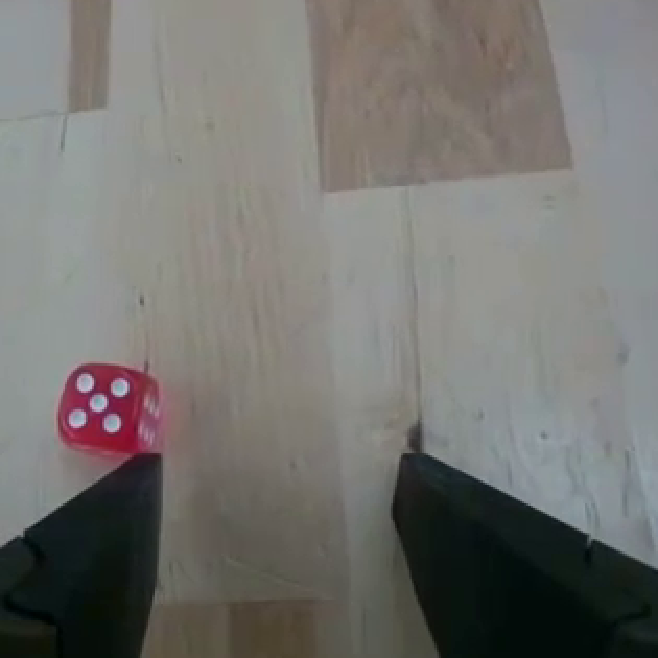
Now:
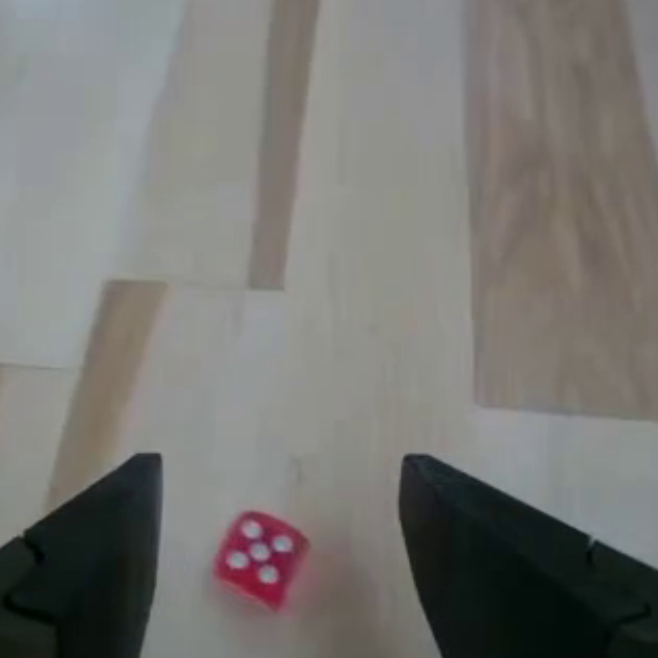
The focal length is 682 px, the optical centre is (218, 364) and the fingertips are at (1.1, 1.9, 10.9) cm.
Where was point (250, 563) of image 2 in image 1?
[92, 417]
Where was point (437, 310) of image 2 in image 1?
[275, 93]
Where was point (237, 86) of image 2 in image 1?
out of view
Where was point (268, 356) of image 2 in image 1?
[96, 181]
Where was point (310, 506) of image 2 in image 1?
[152, 334]
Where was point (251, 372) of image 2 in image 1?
[80, 203]
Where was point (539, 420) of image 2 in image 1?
[391, 196]
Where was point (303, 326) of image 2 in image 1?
[131, 140]
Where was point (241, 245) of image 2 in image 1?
[58, 66]
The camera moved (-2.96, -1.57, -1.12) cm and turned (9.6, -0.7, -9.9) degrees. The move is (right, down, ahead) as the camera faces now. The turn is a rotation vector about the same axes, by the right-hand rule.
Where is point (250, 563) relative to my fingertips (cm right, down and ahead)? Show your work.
Match in image 1: (92, 417)
Lens distortion: small
Without the rotation = (92, 417) rotated by (-9.6, 0.7, 9.9) degrees = (80, 511)
Parallax in x = 80 - 250 = -170 px
Pixels from centre = 80 - 218 = -138 px
Depth = (focal length × move right - pixels from centre × move ahead) / parallax = (682 × (-2.96) - (-138) × (-1.12)) / (-170) = (-2018.72 - 154.56) / (-170) = -2173.28 / (-170) = 12.8 cm
Right of the camera = (x - centre x) × depth / focal length = (250 - 218) × 12.8 / 682 = 0.6 cm
Down from the camera = (y - centre y) × depth / focal length = (563 - 364) × 12.8 / 682 = 3.7 cm
Offset = (right, down, depth) - fingertips = (0.6, 3.7, 12.8) - (1.1, 1.9, 10.9) = (-0.5, 1.8, 1.9) cm
Is that point where the fingertips would close? no
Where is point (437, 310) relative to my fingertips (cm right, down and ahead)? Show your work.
Match in image 1: (275, 93)
Lens distortion: small
Without the rotation = (275, 93) rotated by (-9.6, 0.7, 9.9) degrees = (314, 231)
Parallax in x = 314 - 437 = -123 px
Pixels from centre = 314 - 218 = 96 px
Depth = (focal length × move right - pixels from centre × move ahead) / parallax = (682 × (-2.96) - 96 × (-1.12)) / (-123) = (-2018.72 - (-107.52)) / (-123) = -1911.2 / (-123) = 15.5 cm
Right of the camera = (x - centre x) × depth / focal length = (437 - 218) × 15.5 / 682 = 5.0 cm
Down from the camera = (y - centre y) × depth / focal length = (310 - 364) × 15.5 / 682 = -1.2 cm
Offset = (right, down, depth) - fingertips = (5.0, -1.2, 15.5) - (1.1, 1.9, 10.9) = (3.9, -3.1, 4.6) cm
Is that point where the fingertips would close? no
